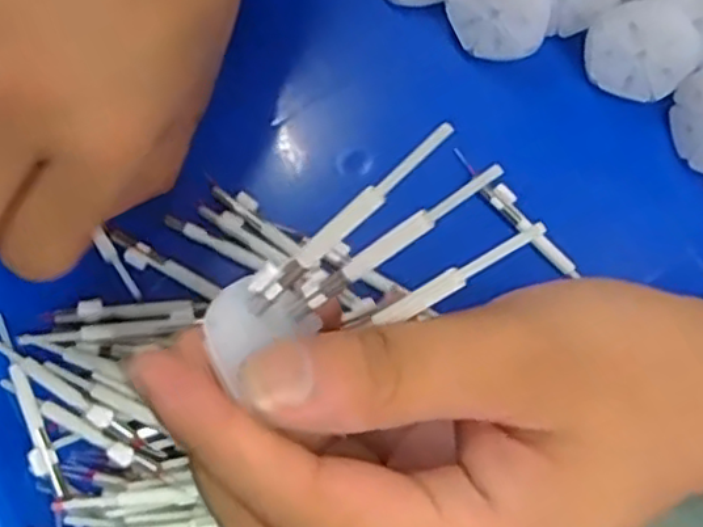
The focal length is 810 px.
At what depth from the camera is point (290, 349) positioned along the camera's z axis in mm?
182

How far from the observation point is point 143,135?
220 mm

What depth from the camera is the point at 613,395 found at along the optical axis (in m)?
0.183

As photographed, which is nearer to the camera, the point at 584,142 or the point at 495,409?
the point at 495,409

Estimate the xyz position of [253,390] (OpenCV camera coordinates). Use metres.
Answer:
(-0.021, 0.026, 0.174)

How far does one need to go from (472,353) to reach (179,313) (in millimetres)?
129

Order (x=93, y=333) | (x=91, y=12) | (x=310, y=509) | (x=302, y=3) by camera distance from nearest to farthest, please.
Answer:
1. (x=310, y=509)
2. (x=91, y=12)
3. (x=93, y=333)
4. (x=302, y=3)

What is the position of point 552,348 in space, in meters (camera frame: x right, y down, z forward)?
(0.044, 0.018, 0.182)

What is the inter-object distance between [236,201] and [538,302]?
13.3 cm

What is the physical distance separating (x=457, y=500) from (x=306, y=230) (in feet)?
0.437

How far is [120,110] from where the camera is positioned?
21.3 centimetres

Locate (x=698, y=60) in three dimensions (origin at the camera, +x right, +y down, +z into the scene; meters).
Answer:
(0.122, -0.072, 0.287)

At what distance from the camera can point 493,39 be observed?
0.296 m

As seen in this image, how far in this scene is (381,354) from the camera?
180 millimetres

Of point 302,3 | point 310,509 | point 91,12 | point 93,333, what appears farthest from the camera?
point 302,3

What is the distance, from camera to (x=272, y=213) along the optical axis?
0.291 m

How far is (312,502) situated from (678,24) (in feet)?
0.693

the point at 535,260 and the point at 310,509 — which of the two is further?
the point at 535,260

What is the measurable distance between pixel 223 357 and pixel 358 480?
0.039 metres

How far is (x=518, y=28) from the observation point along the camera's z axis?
289 mm

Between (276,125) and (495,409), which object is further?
(276,125)

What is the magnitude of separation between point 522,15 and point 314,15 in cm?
7.9

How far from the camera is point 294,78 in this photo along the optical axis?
30.0 centimetres
